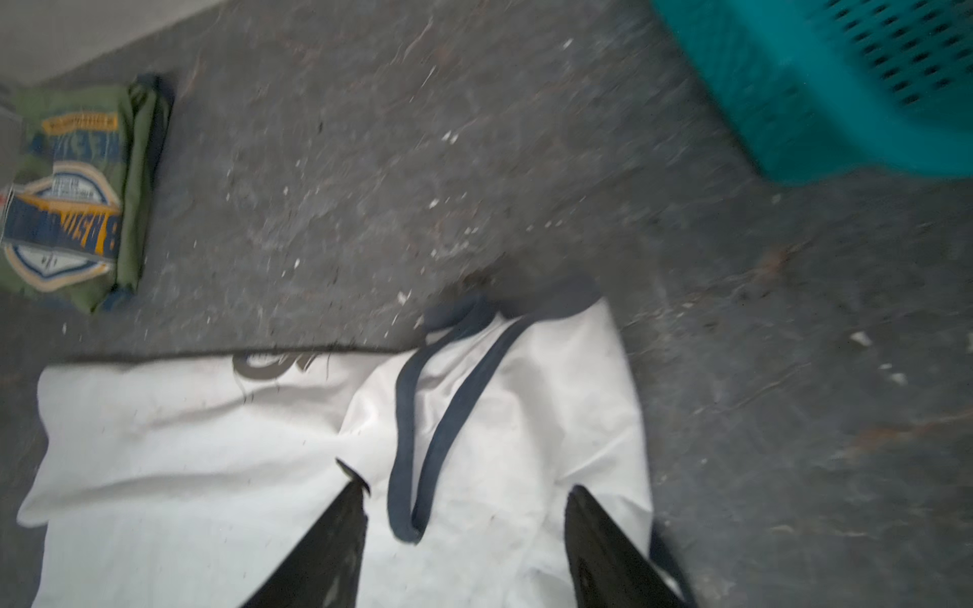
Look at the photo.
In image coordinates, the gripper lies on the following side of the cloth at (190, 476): right.
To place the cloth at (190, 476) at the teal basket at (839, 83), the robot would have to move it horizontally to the right in the image.
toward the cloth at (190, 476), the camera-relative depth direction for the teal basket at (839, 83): farther
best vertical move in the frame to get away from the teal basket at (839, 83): down
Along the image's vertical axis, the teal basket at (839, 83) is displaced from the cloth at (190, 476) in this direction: up.
